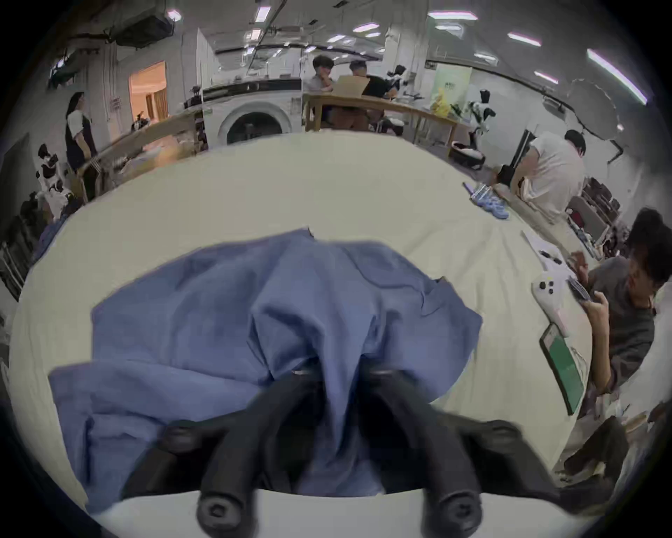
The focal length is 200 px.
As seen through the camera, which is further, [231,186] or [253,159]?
[253,159]

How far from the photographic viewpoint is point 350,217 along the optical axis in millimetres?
319

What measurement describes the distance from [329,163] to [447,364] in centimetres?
51.2

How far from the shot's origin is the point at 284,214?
1.017ft

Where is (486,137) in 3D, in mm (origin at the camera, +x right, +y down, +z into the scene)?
(2764, -2445, 2438)

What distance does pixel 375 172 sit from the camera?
462mm

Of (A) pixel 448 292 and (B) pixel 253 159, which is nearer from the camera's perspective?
(A) pixel 448 292

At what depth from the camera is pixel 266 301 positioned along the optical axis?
0.129m

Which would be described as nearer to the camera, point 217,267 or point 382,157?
point 217,267

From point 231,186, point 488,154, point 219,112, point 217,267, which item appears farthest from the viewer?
point 488,154

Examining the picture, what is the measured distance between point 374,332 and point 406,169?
551mm

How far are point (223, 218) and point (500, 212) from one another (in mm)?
673

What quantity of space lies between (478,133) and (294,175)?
4052 mm

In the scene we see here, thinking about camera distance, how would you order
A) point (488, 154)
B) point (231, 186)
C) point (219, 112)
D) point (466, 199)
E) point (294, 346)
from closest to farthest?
point (294, 346) < point (231, 186) < point (466, 199) < point (219, 112) < point (488, 154)

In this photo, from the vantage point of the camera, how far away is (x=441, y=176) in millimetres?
544

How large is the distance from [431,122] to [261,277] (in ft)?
16.225

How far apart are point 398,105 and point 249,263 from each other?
160.8cm

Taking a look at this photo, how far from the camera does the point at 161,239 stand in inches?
9.94

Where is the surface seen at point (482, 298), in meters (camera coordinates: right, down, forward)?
(0.210, 0.042, 0.235)

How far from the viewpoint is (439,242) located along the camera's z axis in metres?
0.302

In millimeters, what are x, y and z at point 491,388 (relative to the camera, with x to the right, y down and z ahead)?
(176, 135, 153)

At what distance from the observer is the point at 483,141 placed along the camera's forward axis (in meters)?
2.534

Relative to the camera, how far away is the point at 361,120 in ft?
4.676
